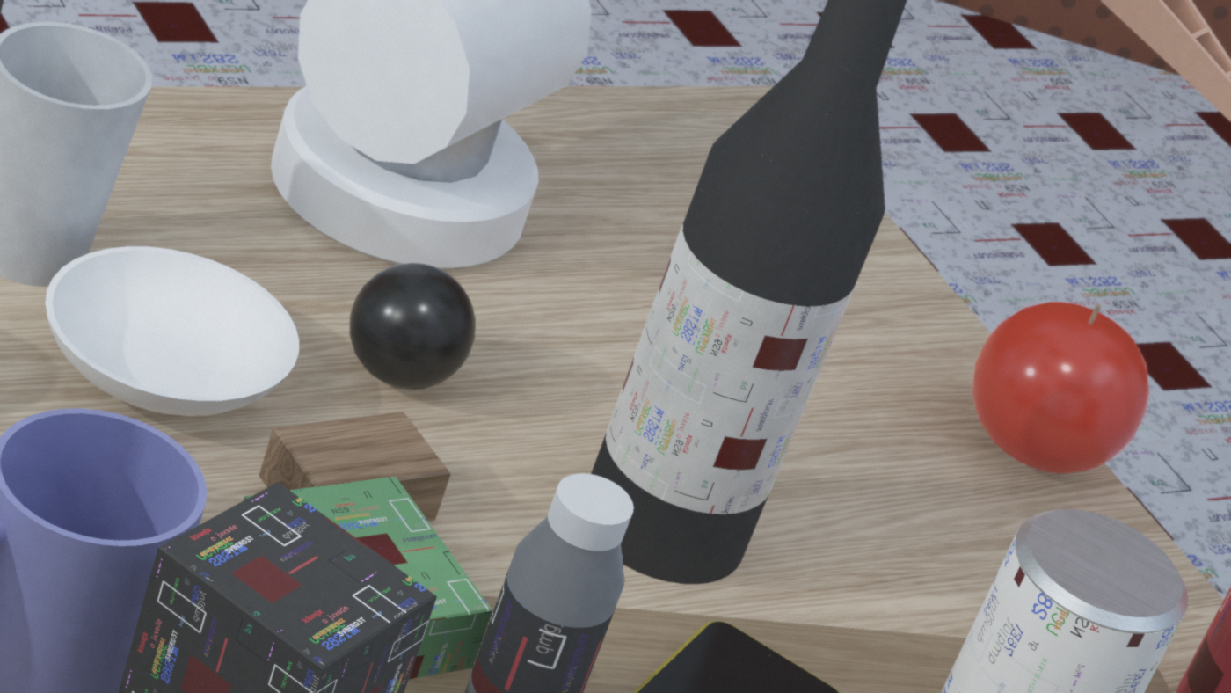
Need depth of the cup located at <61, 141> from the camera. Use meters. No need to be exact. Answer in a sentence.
Its depth is about 1.3 metres.
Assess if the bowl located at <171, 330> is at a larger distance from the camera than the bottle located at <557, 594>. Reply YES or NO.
YES.
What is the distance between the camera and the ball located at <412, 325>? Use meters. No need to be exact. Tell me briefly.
1.3 metres, roughly.
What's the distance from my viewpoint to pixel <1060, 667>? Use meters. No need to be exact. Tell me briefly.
1.2 metres, roughly.
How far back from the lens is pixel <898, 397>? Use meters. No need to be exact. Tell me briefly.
1.5 metres, roughly.
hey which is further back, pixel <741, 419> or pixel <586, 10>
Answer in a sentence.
I think pixel <586, 10>.
